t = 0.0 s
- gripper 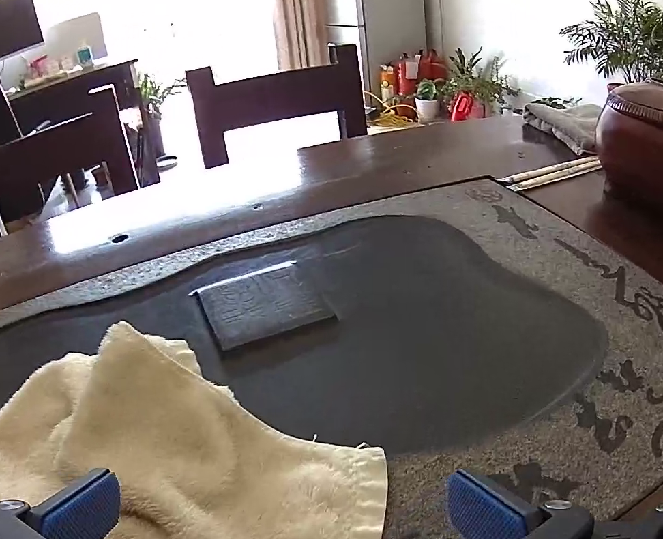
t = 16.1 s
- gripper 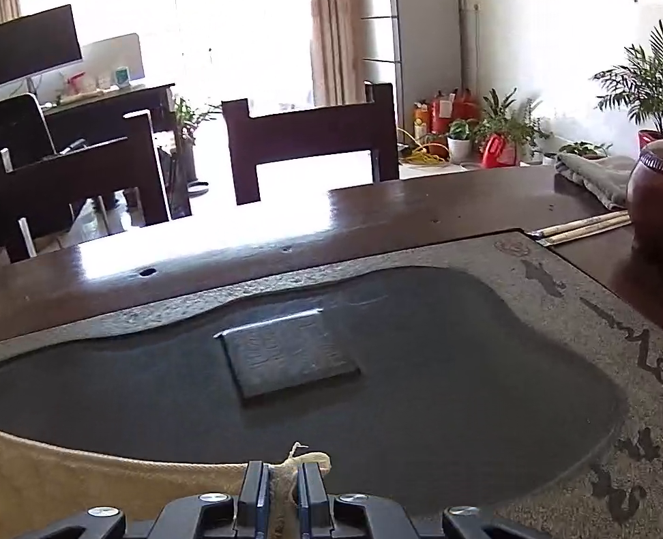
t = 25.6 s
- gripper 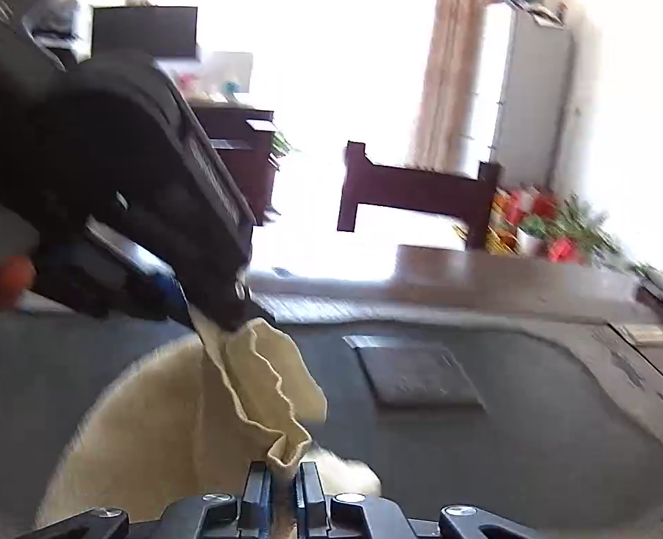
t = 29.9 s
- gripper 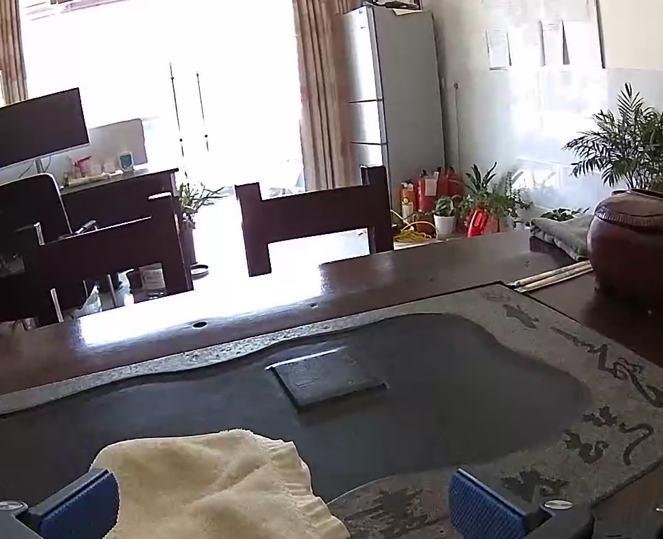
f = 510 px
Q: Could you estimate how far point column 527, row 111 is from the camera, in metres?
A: 2.99 metres.
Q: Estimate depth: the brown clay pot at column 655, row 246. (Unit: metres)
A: Somewhere near 0.53 metres.
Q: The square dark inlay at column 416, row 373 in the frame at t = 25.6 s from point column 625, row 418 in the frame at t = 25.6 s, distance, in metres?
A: My estimate is 0.21 metres.
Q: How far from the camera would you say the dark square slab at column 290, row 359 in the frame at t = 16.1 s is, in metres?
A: 0.37 metres from the camera.
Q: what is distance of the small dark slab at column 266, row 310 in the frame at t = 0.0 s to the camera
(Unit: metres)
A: 0.46 metres, roughly.
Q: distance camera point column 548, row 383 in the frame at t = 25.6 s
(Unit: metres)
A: Approximately 0.44 metres.
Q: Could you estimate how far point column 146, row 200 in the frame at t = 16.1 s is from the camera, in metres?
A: Roughly 1.10 metres from the viewpoint.
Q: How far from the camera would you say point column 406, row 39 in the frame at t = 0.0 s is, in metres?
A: Roughly 3.69 metres from the viewpoint.
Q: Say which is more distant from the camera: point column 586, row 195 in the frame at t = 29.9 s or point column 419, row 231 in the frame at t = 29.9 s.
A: Point column 419, row 231 in the frame at t = 29.9 s is more distant.
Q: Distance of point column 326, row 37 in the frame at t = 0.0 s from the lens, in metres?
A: 3.71 metres from the camera.
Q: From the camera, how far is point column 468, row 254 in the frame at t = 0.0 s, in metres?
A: Close to 0.54 metres.
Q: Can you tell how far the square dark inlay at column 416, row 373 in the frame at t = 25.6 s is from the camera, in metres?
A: 0.42 metres.
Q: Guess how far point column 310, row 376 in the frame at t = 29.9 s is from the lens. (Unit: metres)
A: I'd say 0.50 metres.
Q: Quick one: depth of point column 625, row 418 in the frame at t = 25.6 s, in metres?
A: Maybe 0.39 metres.
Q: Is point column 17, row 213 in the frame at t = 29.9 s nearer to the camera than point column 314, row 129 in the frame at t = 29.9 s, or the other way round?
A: Point column 17, row 213 in the frame at t = 29.9 s is the nearer one.
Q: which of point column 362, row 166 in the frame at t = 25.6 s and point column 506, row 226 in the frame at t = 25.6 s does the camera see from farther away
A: I'd go with point column 506, row 226 in the frame at t = 25.6 s.
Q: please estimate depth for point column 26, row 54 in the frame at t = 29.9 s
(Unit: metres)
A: Roughly 2.92 metres.
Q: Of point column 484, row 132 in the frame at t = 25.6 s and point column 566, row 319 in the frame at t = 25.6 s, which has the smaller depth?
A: Point column 566, row 319 in the frame at t = 25.6 s, by the look of it.
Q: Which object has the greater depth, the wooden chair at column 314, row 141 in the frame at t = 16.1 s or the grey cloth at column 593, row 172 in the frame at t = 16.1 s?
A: The wooden chair, I'd say.
